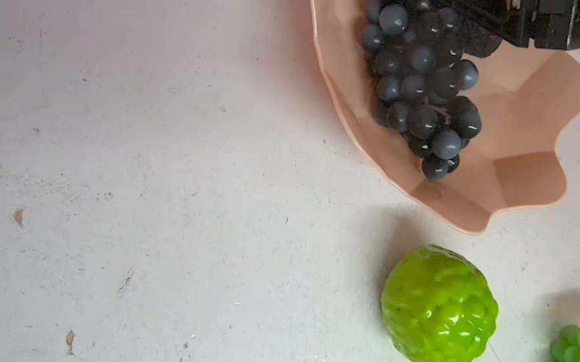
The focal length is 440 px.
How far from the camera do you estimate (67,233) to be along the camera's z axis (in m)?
0.247

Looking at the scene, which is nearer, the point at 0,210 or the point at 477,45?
the point at 0,210

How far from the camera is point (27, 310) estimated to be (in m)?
0.238

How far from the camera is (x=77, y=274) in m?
0.247

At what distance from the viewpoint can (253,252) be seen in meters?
0.281

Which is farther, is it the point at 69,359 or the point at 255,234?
the point at 255,234

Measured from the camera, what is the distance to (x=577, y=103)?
316 mm

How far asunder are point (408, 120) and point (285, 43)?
0.319ft

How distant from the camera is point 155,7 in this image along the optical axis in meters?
0.272

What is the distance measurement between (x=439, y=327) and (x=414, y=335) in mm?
18

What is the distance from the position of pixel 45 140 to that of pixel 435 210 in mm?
219

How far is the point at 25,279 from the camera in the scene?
0.784 ft

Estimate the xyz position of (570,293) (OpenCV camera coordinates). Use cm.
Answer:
(27.1, 10.2, 39.0)

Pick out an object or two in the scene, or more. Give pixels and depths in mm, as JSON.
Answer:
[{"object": "glossy peach fruit bowl", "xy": [524, 119], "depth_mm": 333}]

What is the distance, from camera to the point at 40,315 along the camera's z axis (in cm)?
24.0

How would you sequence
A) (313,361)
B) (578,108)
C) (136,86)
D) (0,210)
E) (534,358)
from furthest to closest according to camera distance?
(534,358) > (578,108) > (313,361) > (136,86) > (0,210)

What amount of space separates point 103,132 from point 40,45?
0.169ft

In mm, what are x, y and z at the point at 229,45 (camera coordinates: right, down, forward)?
(-36, -82, 287)
